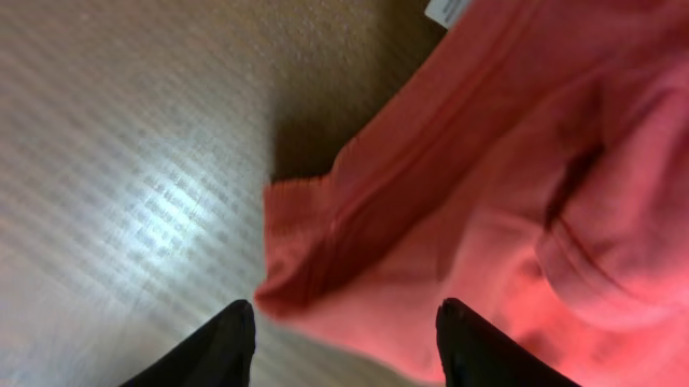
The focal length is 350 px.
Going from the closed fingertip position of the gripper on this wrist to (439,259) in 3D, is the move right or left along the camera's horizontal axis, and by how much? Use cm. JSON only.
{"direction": "right", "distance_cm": 3.5}

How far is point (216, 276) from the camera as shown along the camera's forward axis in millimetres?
134

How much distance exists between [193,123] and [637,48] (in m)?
0.153

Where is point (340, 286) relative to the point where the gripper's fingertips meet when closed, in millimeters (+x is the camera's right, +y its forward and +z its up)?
(-2, 35, -1)

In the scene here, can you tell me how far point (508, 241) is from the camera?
127 millimetres

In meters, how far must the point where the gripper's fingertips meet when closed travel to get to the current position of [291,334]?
0.060

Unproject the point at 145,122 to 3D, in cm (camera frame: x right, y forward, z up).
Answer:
(-6.8, 11.7, 2.4)

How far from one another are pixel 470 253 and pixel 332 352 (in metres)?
0.073

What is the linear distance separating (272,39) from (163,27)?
0.113 ft

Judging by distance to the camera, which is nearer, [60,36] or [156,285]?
[60,36]

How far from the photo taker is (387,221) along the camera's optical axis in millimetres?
131

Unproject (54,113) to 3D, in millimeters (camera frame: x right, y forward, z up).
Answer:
(-95, 112, 26)

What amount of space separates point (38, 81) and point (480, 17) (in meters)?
0.146

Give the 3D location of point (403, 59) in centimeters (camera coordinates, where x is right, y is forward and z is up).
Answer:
(2.0, 12.4, 4.8)

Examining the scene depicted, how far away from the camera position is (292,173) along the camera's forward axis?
12.8 centimetres

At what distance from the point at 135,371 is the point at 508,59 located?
7.32 inches

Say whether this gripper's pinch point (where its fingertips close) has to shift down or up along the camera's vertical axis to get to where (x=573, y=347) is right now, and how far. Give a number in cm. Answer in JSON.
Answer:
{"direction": "down", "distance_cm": 2.9}

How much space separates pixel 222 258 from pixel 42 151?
6.8 cm

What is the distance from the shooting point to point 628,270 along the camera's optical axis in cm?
11.3

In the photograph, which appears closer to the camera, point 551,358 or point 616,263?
point 616,263

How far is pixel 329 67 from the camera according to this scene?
121 mm

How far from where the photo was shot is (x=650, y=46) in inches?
4.58

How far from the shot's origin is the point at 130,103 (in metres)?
0.115

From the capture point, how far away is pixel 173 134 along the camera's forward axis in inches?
4.69
